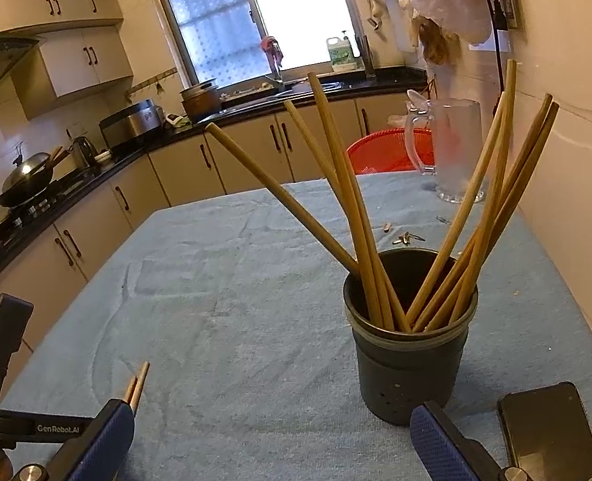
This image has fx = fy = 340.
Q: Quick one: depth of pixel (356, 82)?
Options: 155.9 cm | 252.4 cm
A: 155.9 cm
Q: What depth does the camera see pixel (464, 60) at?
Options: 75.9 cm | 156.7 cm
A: 75.9 cm
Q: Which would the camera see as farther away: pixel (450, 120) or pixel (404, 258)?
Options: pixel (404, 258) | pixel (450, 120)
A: pixel (450, 120)
